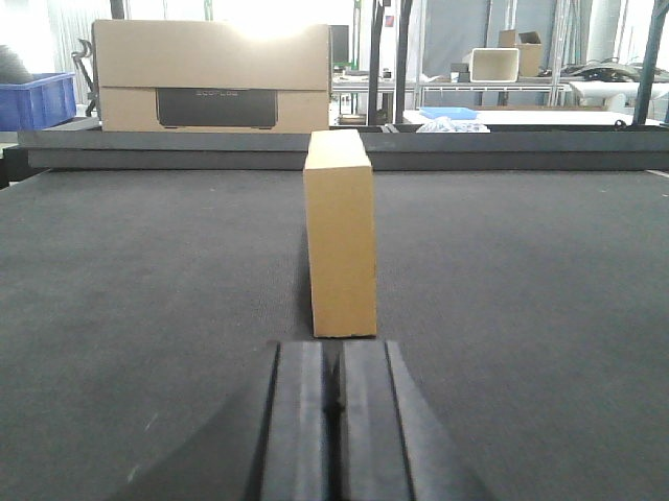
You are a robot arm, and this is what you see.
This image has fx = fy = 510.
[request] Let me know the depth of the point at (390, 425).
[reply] Estimated at 84 millimetres.
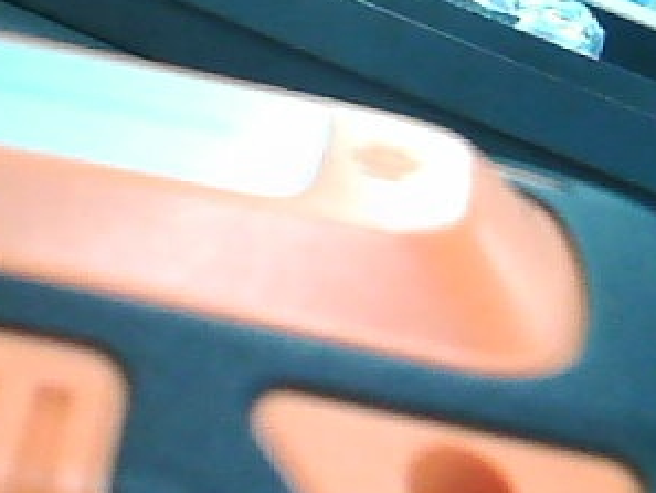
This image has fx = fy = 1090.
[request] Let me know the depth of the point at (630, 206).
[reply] Estimated at 91 millimetres.
